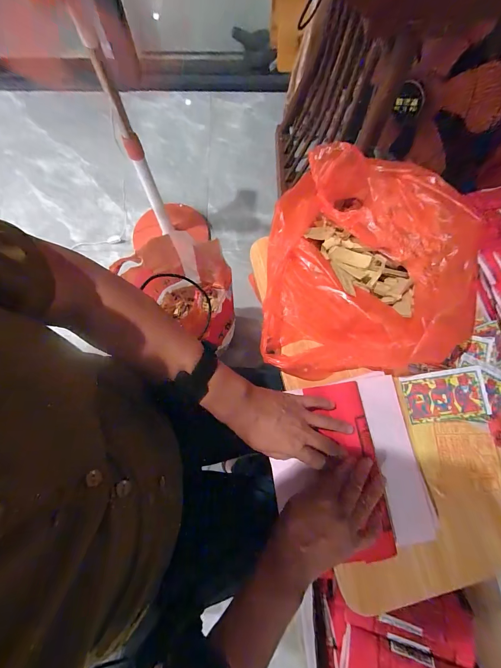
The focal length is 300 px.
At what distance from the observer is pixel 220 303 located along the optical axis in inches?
23.53

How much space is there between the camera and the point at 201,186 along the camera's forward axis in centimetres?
131.8

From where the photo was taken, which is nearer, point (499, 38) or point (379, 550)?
point (379, 550)

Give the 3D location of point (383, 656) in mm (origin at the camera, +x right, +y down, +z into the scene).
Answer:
(222, 538, 501)

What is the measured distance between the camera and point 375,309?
1.327ft

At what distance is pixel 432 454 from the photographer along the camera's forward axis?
42.9cm

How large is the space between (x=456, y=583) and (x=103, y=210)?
1420 millimetres

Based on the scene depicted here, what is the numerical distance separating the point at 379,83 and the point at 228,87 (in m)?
0.815

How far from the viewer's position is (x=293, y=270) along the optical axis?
461 millimetres

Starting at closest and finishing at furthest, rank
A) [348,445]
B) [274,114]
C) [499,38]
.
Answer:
[348,445]
[499,38]
[274,114]

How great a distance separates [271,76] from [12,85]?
1198mm

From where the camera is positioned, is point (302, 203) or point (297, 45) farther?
point (297, 45)

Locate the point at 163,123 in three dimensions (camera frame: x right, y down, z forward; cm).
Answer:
(-37.9, -91.5, 130.2)

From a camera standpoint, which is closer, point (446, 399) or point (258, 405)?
point (258, 405)

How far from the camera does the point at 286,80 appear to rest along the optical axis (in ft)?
4.098

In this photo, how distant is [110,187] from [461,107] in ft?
3.886

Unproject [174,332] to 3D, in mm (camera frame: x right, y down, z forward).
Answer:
(-83, -1, 325)

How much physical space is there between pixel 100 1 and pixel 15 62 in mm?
624

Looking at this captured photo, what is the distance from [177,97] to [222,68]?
24.2 centimetres

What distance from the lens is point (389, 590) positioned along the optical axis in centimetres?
38.9

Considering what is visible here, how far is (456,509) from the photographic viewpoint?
1.361 feet

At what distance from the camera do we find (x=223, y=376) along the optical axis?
341 millimetres

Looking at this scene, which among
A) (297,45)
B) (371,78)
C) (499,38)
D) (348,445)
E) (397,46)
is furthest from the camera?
(297,45)
